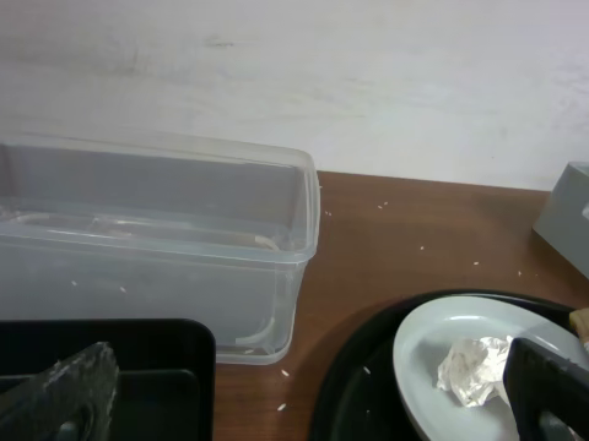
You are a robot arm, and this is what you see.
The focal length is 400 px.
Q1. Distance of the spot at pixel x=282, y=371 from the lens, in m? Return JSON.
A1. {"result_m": 0.300}

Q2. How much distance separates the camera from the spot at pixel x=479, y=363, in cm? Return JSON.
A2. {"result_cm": 27.4}

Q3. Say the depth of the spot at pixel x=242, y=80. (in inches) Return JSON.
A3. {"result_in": 22.1}

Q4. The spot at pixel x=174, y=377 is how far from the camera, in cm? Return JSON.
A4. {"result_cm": 28.2}

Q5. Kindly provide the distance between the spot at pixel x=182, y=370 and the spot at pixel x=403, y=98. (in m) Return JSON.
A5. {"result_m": 0.484}

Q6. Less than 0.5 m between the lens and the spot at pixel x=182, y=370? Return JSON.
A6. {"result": true}

